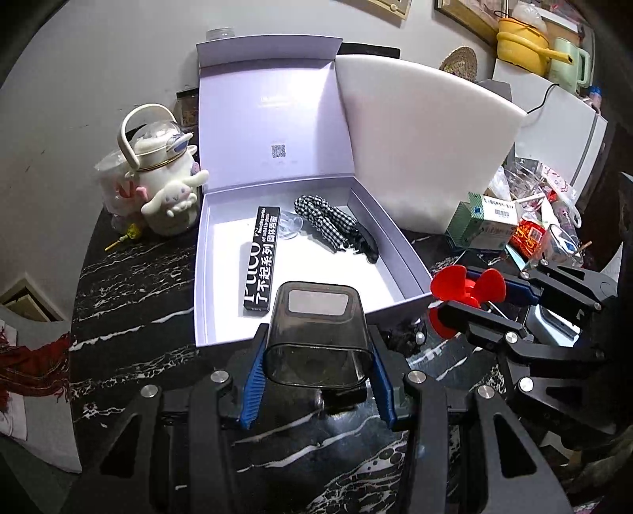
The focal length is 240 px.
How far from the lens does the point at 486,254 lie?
340 mm

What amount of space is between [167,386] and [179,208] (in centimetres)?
21.4

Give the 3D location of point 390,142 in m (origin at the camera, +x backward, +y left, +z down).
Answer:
(-0.292, -0.104, -0.174)

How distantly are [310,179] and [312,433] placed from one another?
0.313 metres

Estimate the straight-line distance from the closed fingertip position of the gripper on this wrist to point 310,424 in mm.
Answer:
114

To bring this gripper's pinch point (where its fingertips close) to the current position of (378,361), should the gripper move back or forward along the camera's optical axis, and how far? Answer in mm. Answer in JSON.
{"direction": "back", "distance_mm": 40}

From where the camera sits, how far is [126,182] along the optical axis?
25.3 centimetres

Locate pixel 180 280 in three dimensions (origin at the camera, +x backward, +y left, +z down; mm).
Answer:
(-273, 170, 16)

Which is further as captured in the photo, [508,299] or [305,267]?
[305,267]

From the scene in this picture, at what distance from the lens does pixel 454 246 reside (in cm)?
33.3

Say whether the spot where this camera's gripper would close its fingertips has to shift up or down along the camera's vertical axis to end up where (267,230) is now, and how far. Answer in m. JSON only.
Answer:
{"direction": "up", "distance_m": 0.076}

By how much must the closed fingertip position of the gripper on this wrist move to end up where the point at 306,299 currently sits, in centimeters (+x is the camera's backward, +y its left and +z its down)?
(2.0, 0.4, -2.0)

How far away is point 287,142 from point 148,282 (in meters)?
0.273

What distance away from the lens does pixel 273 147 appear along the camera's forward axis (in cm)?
31.0

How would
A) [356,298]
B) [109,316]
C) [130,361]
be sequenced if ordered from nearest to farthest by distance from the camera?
[356,298] < [130,361] < [109,316]

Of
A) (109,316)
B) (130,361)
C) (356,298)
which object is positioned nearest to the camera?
(356,298)

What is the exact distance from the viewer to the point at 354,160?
0.345m

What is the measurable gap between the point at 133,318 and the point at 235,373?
9.54 inches

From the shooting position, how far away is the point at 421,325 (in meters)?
0.249

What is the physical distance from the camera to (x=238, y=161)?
301 millimetres

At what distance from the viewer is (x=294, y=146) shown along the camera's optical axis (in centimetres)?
31.7

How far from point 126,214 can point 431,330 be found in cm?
45.3

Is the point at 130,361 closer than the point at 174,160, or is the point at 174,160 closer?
the point at 130,361

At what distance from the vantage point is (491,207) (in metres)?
0.288

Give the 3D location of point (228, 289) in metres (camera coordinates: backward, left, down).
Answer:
(-0.266, 0.100, 0.025)

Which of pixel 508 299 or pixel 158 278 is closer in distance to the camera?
pixel 508 299

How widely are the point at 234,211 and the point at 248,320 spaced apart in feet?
0.559
